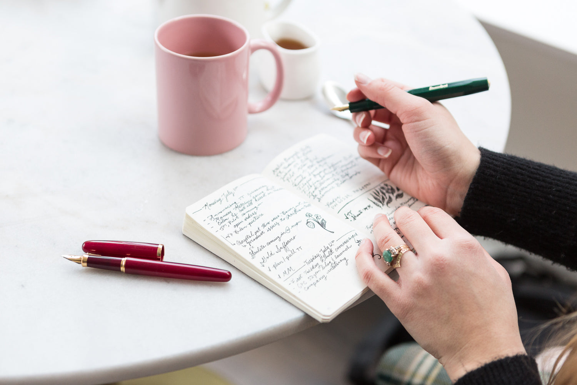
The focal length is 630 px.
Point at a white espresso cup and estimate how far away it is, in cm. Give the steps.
Pixel: (292, 59)
Endpoints: (282, 20), (300, 99)
Span in the image = sqrt((300 - 282)^2 + (99 - 20)^2) = 81 px
True span ≈ 7.8 cm
Depth = focal length * true span / span in the image = 630 * 7.8 / 81 = 60.7 cm
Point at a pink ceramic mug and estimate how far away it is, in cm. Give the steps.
Pixel: (206, 84)
Endpoints: (204, 154), (209, 15)
Span in the image = sqrt((209 - 204)^2 + (154 - 15)^2) = 139 px
True span ≈ 11.5 cm
Depth = focal length * true span / span in the image = 630 * 11.5 / 139 = 52.1 cm
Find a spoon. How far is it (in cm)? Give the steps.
Pixel: (340, 100)
Endpoints: (322, 86), (387, 128)
Span in the image = sqrt((387 - 322)^2 + (128 - 86)^2) = 77 px
True span ≈ 7.5 cm
Depth = focal length * true span / span in the image = 630 * 7.5 / 77 = 61.4 cm
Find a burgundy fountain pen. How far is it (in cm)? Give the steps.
Pixel: (152, 268)
Endpoints: (63, 256), (230, 276)
Span in the image = sqrt((230 - 63)^2 + (276 - 256)^2) = 168 px
True span ≈ 11.7 cm
Depth = focal length * true span / span in the image = 630 * 11.7 / 168 = 43.9 cm
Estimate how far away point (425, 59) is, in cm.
68.3
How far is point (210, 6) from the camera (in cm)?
60.3
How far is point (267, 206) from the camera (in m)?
0.493
